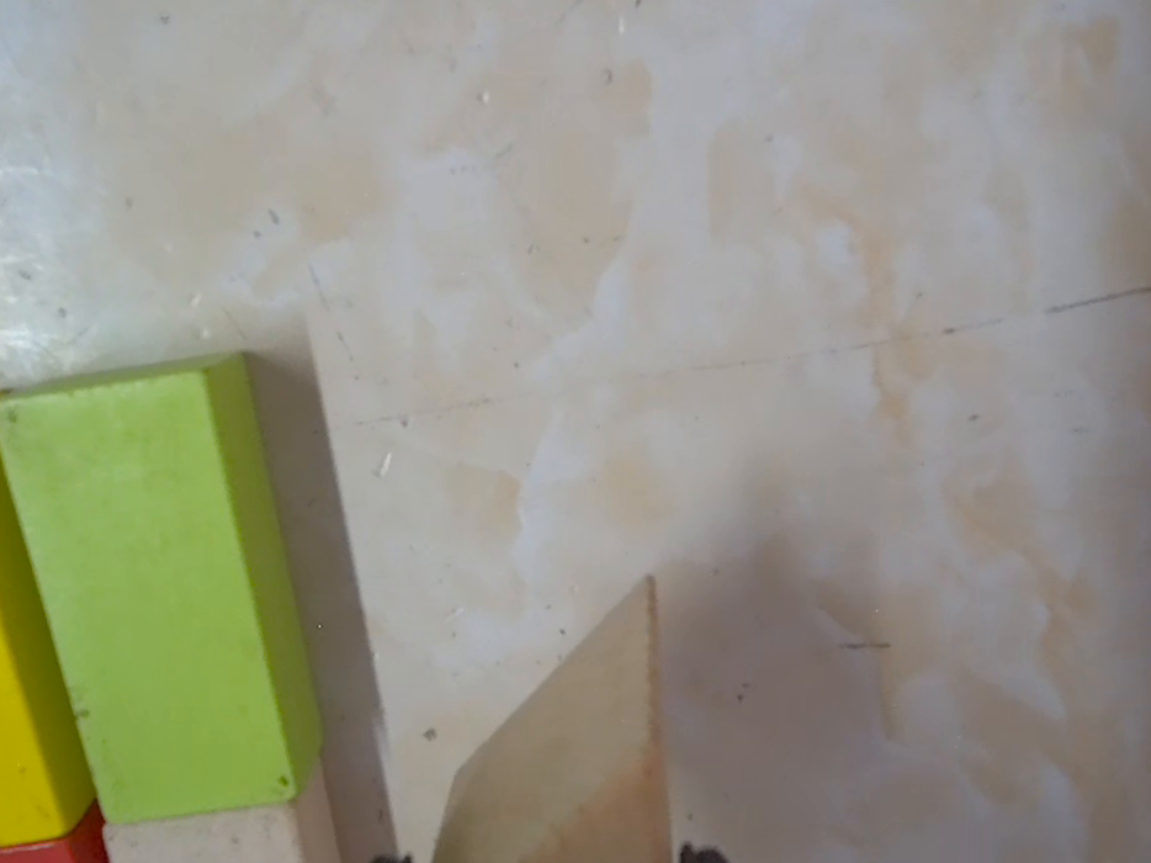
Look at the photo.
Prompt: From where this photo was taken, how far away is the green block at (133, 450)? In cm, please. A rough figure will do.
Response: The depth is 11 cm.

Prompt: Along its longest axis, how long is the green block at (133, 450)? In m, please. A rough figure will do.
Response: 0.06 m end to end.

